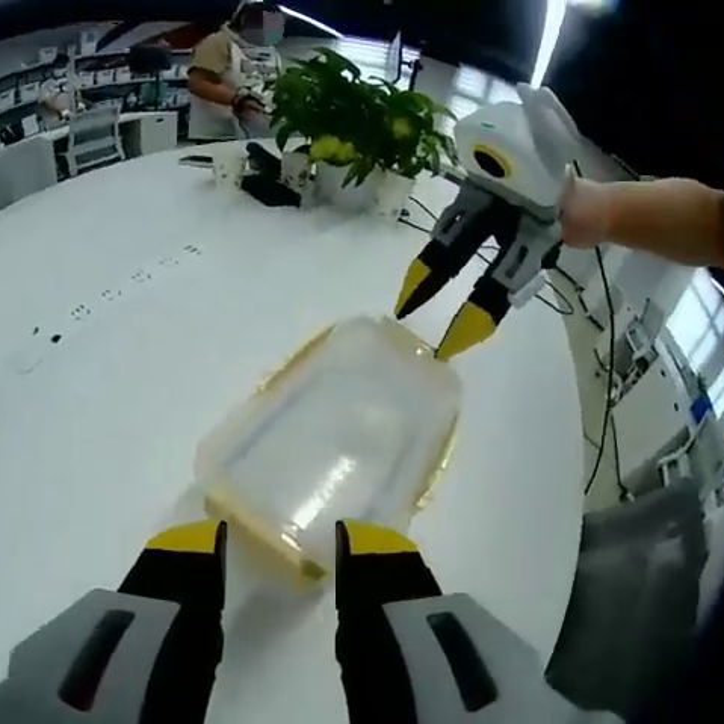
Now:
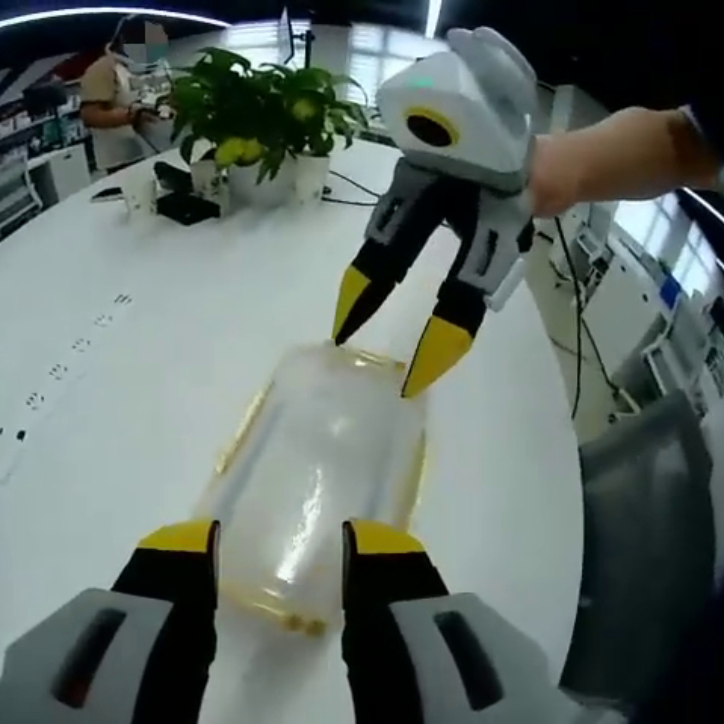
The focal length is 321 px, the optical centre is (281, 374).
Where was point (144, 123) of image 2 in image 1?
[245, 110]
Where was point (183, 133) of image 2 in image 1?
[280, 123]
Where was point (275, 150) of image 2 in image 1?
[367, 159]
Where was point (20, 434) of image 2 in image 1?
[55, 337]
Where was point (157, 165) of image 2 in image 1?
[251, 145]
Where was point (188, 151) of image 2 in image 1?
[282, 141]
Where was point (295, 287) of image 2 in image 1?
[357, 285]
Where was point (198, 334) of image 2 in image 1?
[257, 298]
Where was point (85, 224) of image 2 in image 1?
[168, 180]
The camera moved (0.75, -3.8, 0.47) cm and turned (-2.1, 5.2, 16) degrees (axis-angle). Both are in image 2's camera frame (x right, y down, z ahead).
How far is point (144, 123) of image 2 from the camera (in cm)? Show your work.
In image 1: (245, 110)
Lens distortion: too large to triangulate
Estimated depth: about 88.4 cm
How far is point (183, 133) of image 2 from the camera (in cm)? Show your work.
In image 1: (280, 123)
Lens distortion: too large to triangulate
Estimated depth: about 43.9 cm
